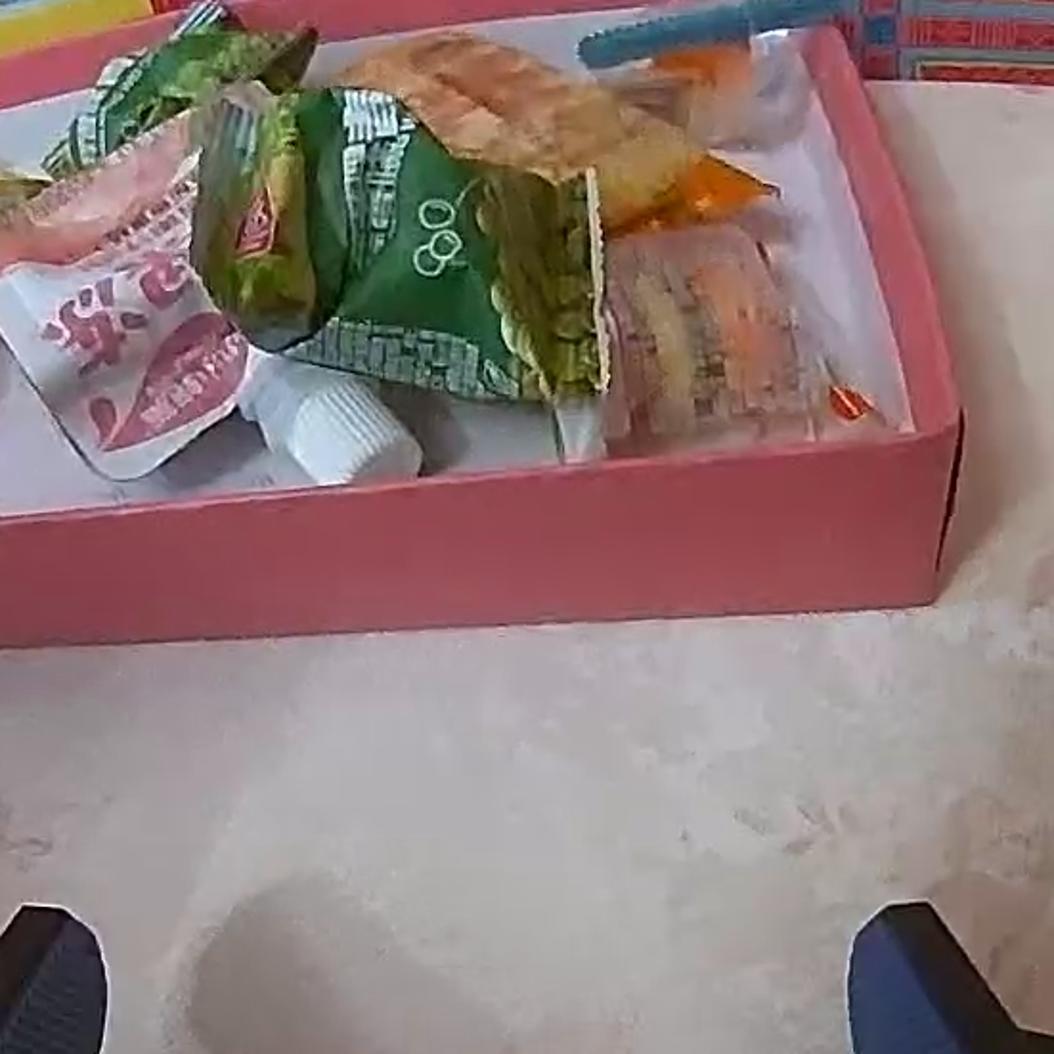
1. Quick one: is the green snack packet located at (209, 52) farther from the lens than the pink box located at (836, 519), or closer?
Farther.
2. Please say whether the pink box located at (836, 519) appears left or right of the green snack packet located at (209, 52) in the photo.
Right.
3. Would a person carrying the glossy green pea packet located at (347, 241) over to the pink box located at (836, 519) have to move it toward the right or the left side of the photo?
Right.
4. Is the glossy green pea packet located at (347, 241) skinnier than 7 cm?
Yep.
5. to bring the green snack packet located at (209, 52) to the glossy green pea packet located at (347, 241), closer to camera or farther from camera?
Closer.
6. Hey, in this wrist-cam shot, is the green snack packet located at (209, 52) down or up from the glossy green pea packet located at (347, 241)?
Up.
7. In the image, to move the green snack packet located at (209, 52) to the pink box located at (836, 519), is the direction down or up?
Down.
